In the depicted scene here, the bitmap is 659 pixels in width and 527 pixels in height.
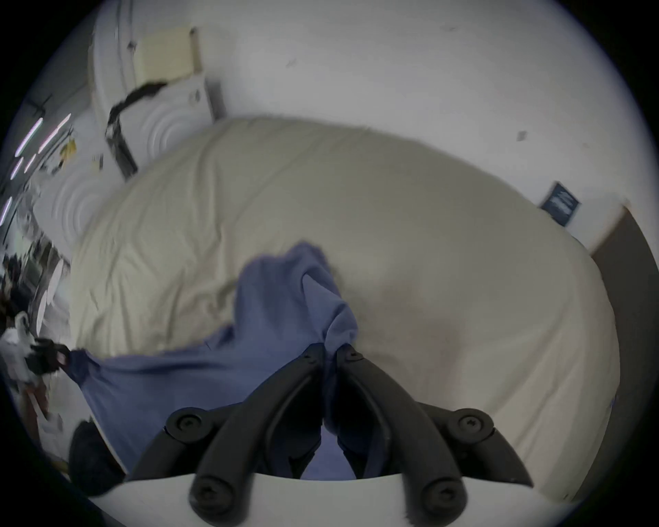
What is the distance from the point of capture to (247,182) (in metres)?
0.384

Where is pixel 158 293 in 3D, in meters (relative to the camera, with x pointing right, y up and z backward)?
(-0.275, -0.048, -0.232)

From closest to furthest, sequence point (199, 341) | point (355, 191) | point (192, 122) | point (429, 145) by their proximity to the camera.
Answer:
point (199, 341) → point (355, 191) → point (429, 145) → point (192, 122)

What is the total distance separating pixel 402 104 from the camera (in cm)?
52.9

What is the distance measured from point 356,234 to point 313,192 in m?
0.130

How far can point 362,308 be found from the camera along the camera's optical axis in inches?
8.91

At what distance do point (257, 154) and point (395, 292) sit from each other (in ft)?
1.680

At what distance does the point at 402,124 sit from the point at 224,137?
0.712 metres

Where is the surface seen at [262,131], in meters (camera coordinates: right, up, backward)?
(-0.262, 0.517, -0.622)

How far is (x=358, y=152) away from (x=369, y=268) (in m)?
0.390

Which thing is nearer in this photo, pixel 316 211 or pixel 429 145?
pixel 316 211

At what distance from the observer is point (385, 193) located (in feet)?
1.180

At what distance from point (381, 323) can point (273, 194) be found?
0.982 feet

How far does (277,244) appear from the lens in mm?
281

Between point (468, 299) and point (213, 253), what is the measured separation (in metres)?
0.387

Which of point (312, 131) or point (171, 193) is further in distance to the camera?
point (312, 131)

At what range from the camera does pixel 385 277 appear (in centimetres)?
25.0

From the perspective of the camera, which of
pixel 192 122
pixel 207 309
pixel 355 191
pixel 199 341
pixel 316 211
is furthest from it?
pixel 192 122

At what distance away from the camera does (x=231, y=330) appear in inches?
8.13

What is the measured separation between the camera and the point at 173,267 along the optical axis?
0.258 m

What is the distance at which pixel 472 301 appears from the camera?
0.225 metres

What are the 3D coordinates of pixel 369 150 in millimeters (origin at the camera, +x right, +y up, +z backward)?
(115, 328, -495)
